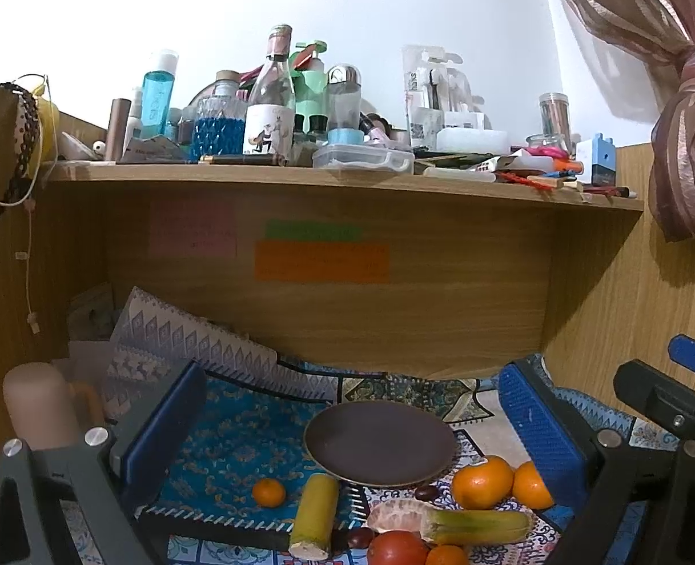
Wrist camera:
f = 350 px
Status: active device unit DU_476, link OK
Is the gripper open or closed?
Open
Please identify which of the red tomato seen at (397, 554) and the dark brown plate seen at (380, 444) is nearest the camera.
the red tomato
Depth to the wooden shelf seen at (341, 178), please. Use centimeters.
approximately 29.8 centimetres
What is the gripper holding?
Nothing
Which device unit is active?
DU_476
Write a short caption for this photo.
A robot gripper faces a plate and scattered produce on patterned cloth, below a cluttered wooden shelf.
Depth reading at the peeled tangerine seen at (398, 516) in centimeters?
approximately 28.6 centimetres
